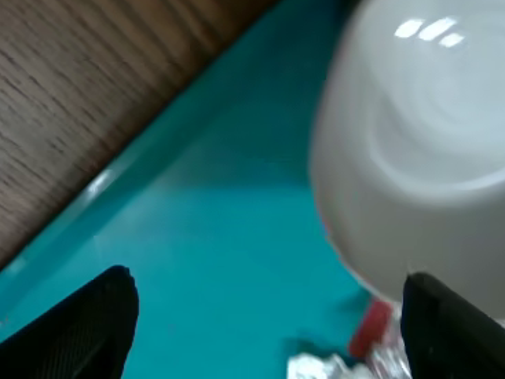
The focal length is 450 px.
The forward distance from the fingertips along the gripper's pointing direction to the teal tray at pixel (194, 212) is six centimetres.
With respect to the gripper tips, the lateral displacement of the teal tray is three centimetres to the left.
